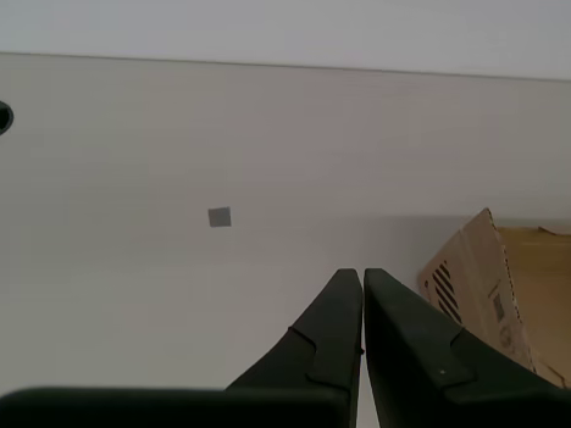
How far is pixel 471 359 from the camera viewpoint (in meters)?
0.063

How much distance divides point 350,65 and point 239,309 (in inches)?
14.97

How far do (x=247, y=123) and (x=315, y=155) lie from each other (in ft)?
0.302

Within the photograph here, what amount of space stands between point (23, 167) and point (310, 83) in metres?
0.353

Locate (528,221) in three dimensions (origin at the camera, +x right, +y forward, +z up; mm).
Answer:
(292, 558, -9)

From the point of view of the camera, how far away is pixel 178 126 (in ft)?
1.875

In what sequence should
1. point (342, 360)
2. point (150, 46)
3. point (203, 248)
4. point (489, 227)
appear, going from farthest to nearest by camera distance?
point (150, 46) > point (203, 248) > point (489, 227) > point (342, 360)

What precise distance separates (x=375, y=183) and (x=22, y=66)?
446 mm

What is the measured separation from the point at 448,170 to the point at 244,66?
297 mm

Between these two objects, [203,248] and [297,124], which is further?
[297,124]

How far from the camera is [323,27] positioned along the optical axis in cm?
60.5

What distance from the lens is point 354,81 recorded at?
648 millimetres

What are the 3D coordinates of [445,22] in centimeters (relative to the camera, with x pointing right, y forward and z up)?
(21.2, 61.9, 25.4)

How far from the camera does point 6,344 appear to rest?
0.432 metres

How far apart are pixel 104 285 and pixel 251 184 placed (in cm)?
18.4

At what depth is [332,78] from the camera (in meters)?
0.646

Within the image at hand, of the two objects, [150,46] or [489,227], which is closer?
[489,227]

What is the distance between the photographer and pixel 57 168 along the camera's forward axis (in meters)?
0.525

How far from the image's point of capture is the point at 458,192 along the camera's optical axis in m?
0.569

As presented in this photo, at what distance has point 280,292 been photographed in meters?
0.482

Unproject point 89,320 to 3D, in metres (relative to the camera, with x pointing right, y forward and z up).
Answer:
(-0.179, 0.449, -0.097)

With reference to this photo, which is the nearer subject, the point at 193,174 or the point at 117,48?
the point at 193,174

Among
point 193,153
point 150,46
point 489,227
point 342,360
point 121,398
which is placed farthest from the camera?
point 150,46
